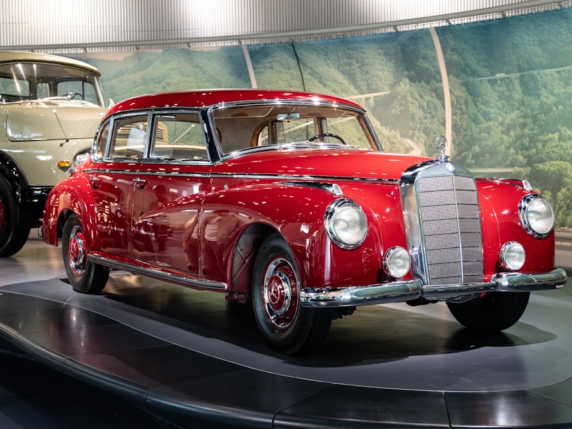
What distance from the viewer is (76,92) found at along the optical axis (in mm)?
8615

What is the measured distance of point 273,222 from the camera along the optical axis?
3688 millimetres

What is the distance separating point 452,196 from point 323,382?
49.4 inches

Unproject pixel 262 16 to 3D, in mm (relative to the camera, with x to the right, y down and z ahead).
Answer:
(-384, -3291, 11433)

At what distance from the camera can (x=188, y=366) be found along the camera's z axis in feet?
11.6

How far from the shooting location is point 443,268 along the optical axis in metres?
3.69

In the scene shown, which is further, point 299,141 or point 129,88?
point 129,88

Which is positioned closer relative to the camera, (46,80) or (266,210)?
(266,210)

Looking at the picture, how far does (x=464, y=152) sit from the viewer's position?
921 cm

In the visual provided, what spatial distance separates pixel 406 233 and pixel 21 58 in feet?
20.5

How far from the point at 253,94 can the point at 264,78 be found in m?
6.56

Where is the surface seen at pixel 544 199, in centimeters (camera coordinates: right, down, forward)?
(154, -9, 410)

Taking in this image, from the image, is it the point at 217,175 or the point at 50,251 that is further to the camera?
the point at 50,251

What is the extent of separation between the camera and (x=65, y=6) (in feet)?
39.7

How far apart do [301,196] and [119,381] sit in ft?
4.23

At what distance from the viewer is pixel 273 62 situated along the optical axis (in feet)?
36.2

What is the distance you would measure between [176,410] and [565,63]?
683cm

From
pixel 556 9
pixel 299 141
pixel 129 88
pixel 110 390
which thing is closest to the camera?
pixel 110 390

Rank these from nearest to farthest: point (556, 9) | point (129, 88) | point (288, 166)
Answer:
point (288, 166) < point (556, 9) < point (129, 88)

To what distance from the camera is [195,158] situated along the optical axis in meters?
4.56

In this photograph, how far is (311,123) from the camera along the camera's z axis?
5.04 meters

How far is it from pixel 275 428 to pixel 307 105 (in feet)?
8.78

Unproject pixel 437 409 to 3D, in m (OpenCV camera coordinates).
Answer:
(0.63, 0.81, 2.86)
